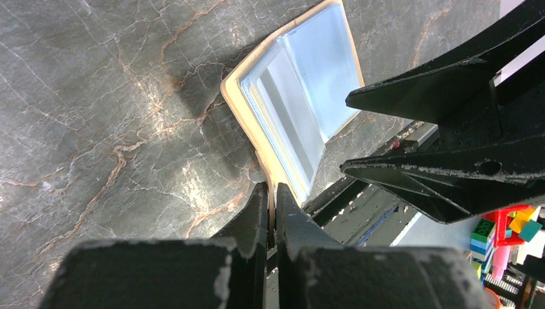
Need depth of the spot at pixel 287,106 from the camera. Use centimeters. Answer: 18.3 cm.
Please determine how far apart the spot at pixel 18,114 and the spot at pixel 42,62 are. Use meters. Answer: 0.025 m.
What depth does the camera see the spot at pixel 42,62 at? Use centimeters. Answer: 12.0 cm.
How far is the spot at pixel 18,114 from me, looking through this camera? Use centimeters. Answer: 11.8 cm.
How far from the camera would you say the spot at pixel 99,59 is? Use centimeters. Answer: 13.3 cm.
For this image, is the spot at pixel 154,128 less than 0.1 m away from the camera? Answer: No.
